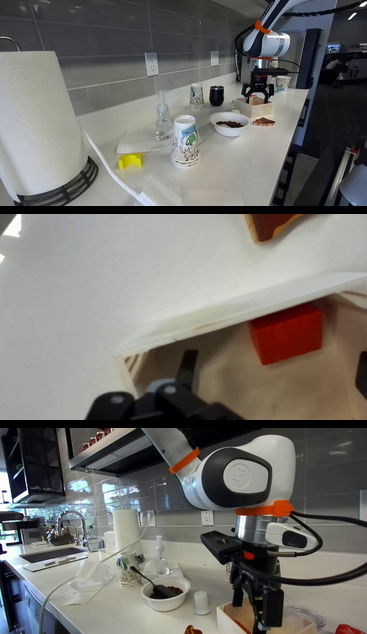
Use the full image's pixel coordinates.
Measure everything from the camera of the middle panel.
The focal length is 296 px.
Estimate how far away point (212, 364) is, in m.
0.210
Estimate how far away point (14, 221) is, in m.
0.190
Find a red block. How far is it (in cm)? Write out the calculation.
Position in the image: (289, 336)
Edge pixels: (253, 344), (322, 323)
Size in the image = √((322 - 253)² + (344 - 323)²) = 72 px
True size ≈ 4.2 cm
Distance = focal length × true size / size in the image = 296 × 4.2 / 72 = 17.3 cm
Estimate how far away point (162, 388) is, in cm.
11.5
